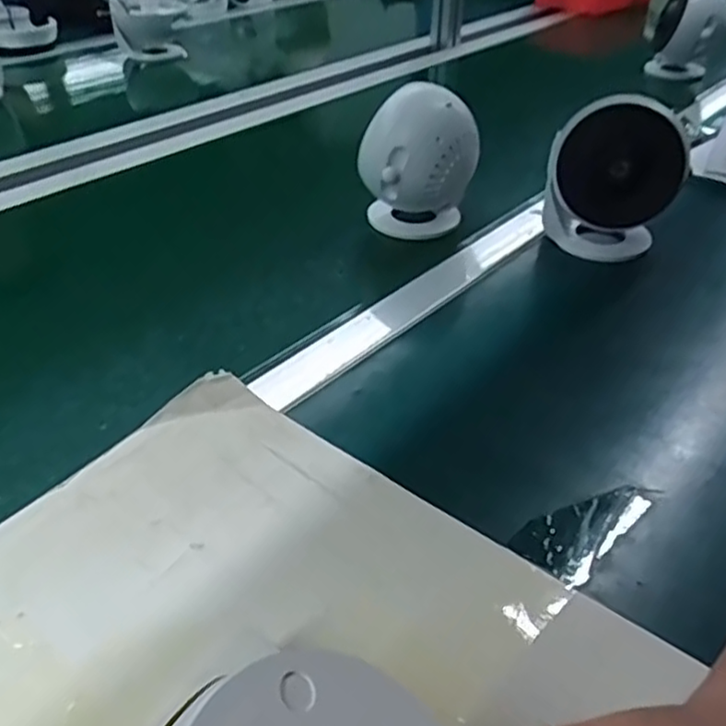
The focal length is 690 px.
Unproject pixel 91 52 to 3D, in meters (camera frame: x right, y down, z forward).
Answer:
(-0.485, -0.556, 1.234)

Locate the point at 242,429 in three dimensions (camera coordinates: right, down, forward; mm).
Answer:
(-79, 44, 455)

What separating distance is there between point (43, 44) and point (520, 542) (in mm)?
1242

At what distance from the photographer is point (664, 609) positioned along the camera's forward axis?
353 mm

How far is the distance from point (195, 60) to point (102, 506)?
1.427 metres

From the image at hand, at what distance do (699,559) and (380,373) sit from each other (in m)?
0.236

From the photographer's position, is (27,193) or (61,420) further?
(27,193)

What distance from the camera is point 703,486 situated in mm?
427

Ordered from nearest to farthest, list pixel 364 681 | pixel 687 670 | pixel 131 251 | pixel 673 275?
pixel 364 681 < pixel 687 670 < pixel 673 275 < pixel 131 251

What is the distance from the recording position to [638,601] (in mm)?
359

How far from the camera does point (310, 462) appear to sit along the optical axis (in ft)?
1.418

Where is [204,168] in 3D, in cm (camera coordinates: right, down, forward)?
(-34.7, -42.8, 151.6)

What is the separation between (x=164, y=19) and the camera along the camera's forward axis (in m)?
1.164

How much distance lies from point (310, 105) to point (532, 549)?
119.4 centimetres

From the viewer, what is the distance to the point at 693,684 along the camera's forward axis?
32.5 centimetres

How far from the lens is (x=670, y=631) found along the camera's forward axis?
1.132ft

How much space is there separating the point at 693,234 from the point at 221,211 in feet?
3.696

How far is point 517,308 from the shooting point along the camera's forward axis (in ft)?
1.947

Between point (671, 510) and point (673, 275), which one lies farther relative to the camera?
point (673, 275)

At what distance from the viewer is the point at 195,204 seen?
1.600 m

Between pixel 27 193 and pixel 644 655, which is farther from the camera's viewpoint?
pixel 27 193

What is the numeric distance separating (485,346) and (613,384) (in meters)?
0.101

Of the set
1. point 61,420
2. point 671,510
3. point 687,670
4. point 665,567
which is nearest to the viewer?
point 687,670
